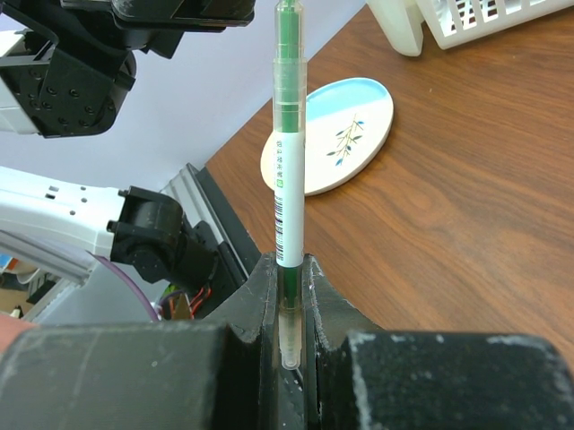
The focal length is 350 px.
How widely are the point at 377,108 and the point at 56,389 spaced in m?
0.479

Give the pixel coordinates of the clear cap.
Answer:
[288,81]

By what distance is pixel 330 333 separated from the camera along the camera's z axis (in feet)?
0.240

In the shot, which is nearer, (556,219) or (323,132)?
(556,219)

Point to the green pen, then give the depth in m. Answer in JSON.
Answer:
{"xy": [289, 224], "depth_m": 0.119}

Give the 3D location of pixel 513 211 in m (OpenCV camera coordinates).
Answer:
(0.191, -0.008, 0.305)

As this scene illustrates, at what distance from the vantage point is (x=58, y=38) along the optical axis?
215 millimetres

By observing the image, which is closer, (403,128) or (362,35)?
(403,128)

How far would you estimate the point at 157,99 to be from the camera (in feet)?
1.977

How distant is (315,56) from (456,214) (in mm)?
454

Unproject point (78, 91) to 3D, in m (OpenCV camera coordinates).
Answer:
(-0.145, -0.087, 0.235)

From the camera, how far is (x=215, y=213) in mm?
568

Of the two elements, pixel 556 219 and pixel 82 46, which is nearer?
pixel 82 46

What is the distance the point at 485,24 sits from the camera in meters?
0.403

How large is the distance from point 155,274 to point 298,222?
0.333 m

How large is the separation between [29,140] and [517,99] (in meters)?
0.678

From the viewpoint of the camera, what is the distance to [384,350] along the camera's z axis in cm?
3.4

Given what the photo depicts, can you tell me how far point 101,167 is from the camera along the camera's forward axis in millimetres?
623

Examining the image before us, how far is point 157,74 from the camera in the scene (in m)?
0.582
